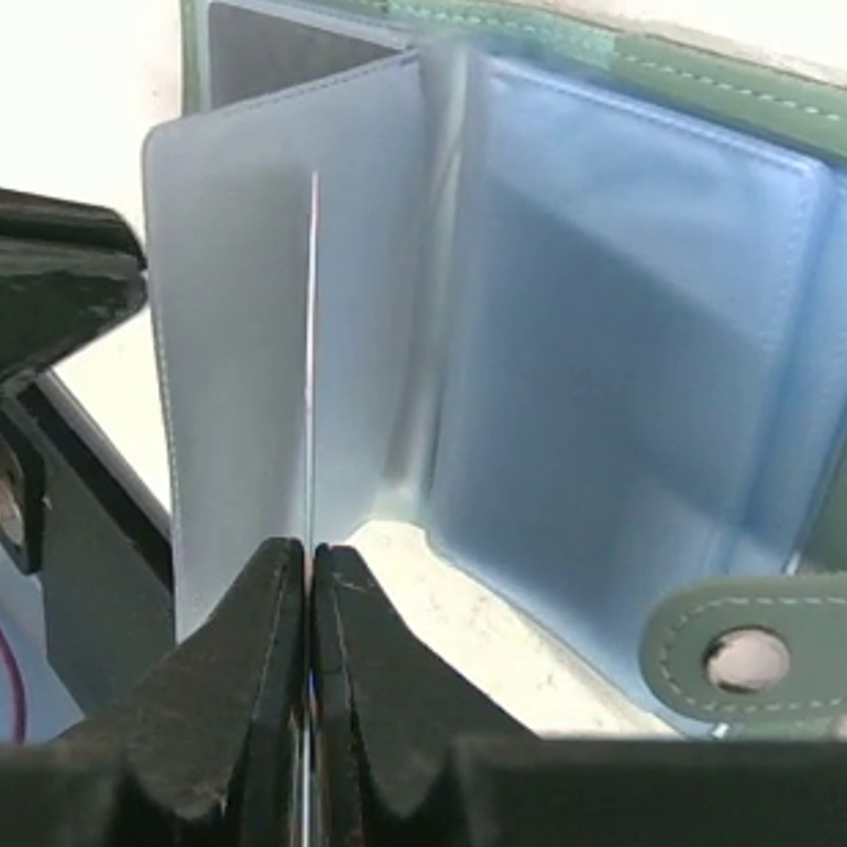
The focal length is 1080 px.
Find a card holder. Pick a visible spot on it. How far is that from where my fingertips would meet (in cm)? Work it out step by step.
Where the fingertips would meet: at (307, 565), depth: about 14.9 cm
Card holder: at (648, 316), depth: about 15.1 cm
Ahead = object depth - fingertip depth = 15.1 - 14.9 = 0.2 cm
Right of the fingertips: about 4.8 cm
Down from the fingertips: about -3.5 cm
Distance = sqrt(ahead^2 + right^2 + down^2) = sqrt(0.2^2 + 4.8^2 + (-3.5)^2) = 5.9 cm
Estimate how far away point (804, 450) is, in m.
0.141
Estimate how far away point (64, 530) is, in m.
0.415
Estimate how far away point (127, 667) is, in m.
0.411
